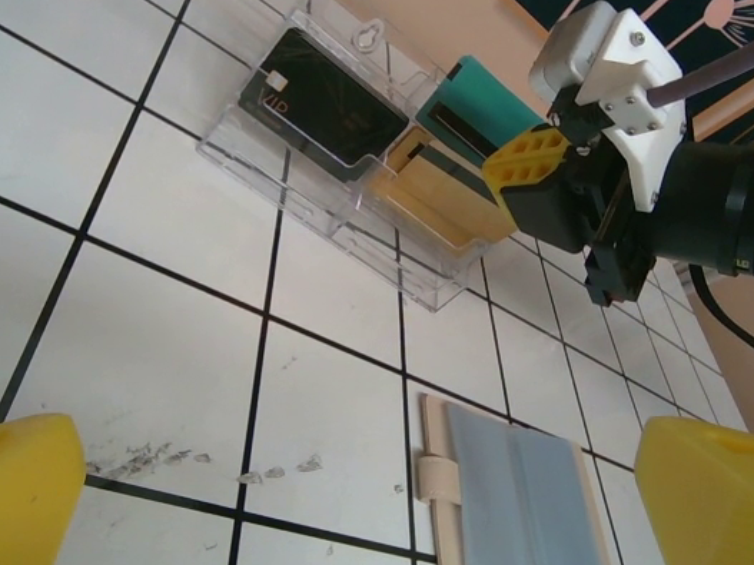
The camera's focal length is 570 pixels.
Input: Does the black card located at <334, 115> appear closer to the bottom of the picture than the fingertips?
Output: no
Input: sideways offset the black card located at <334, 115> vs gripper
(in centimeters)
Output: left 1.4
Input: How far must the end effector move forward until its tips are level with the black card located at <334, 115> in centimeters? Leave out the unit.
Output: 27.4
